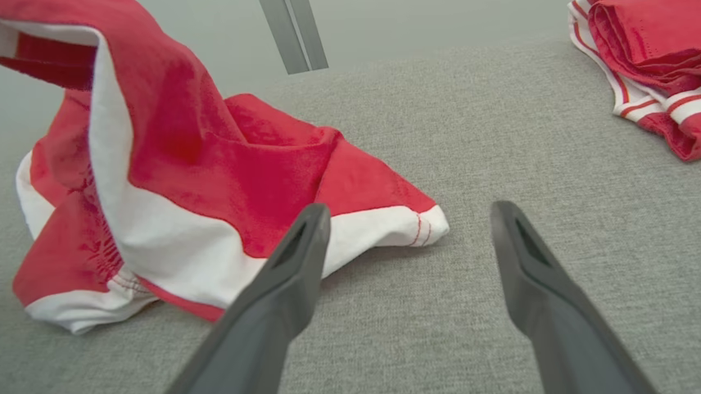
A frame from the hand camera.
Does point (595, 104) fall at a range of less than 0.2 m from the camera?
no
Figure out whether point (97, 265) or point (383, 373) is nearer the camera.
point (383, 373)
Estimate depth: point (517, 357).
around 0.145 m
quick check: point (540, 256) or point (83, 372) closer to cam?
point (540, 256)
Give an estimate of the distance between point (240, 239) and point (383, 373).
around 0.088 m
Taking depth into account, what's the distance between point (97, 265) and point (595, 104)?
around 0.290 m
